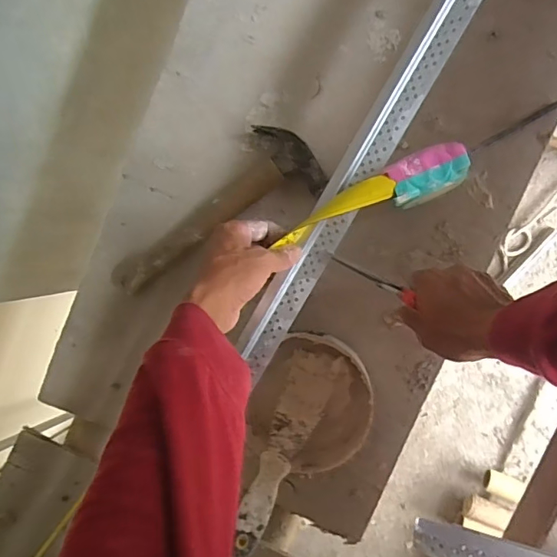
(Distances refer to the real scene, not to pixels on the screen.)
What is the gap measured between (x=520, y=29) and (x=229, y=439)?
475 millimetres

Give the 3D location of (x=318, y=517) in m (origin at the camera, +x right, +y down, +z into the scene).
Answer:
(0.045, 0.268, 0.538)

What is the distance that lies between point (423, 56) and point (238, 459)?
0.379 meters

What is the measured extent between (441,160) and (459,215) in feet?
0.308

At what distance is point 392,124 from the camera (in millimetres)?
443

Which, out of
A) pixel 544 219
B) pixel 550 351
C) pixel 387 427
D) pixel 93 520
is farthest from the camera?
pixel 544 219

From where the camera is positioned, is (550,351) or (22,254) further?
(22,254)

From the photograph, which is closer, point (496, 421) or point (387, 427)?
point (387, 427)

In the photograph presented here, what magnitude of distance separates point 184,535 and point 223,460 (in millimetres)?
60

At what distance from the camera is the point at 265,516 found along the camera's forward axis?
0.488 meters

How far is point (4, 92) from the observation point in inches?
21.53

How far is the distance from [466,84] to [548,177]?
1503 mm

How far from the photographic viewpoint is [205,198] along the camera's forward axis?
53.9 centimetres

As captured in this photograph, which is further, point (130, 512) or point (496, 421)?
point (496, 421)

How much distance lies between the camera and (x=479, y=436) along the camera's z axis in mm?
1784

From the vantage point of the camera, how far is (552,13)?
46.7cm

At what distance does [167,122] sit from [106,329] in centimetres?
24.8

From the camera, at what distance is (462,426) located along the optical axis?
181.6cm

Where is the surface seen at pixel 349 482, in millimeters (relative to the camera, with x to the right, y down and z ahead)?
(78, 226, 530)

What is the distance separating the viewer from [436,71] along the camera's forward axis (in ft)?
1.427

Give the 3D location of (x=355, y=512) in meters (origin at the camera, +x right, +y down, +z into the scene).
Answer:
(0.084, 0.256, 0.525)

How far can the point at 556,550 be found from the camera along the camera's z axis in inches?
12.76

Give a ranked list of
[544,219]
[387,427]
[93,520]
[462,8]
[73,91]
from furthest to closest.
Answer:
1. [544,219]
2. [73,91]
3. [387,427]
4. [462,8]
5. [93,520]
